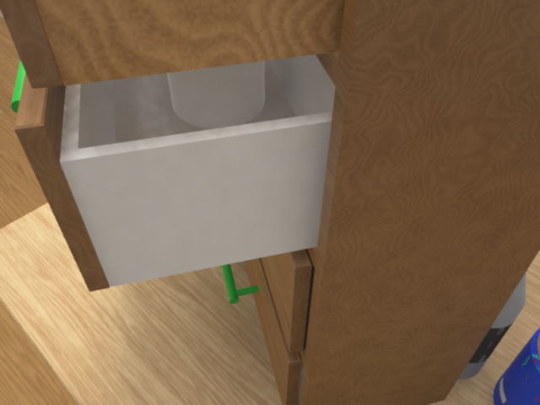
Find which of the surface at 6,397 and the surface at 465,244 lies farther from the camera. The surface at 6,397
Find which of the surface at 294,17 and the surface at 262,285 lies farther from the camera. The surface at 262,285
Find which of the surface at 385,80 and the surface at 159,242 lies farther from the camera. The surface at 159,242
